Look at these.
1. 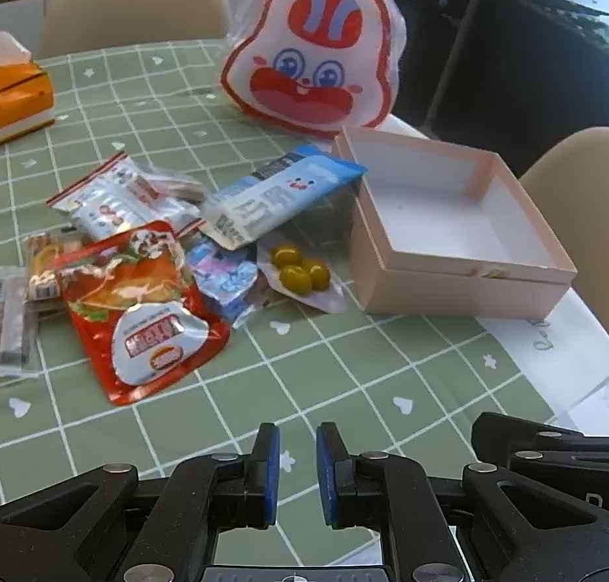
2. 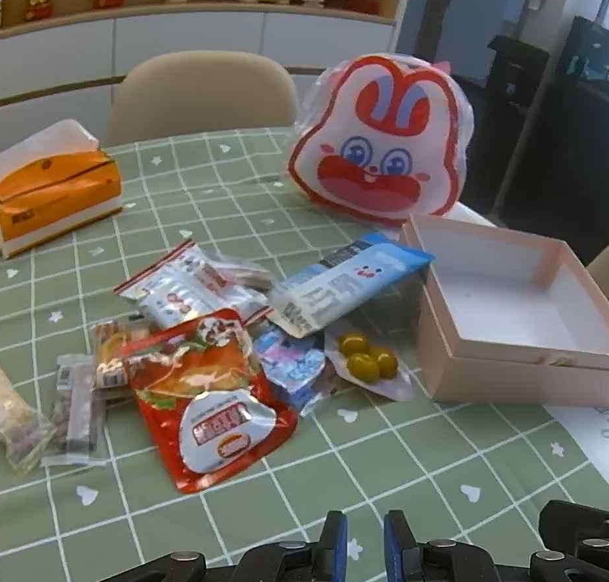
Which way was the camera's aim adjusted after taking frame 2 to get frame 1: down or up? down
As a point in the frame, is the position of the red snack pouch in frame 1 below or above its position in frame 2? above
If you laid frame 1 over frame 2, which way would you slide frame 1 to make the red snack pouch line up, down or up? down
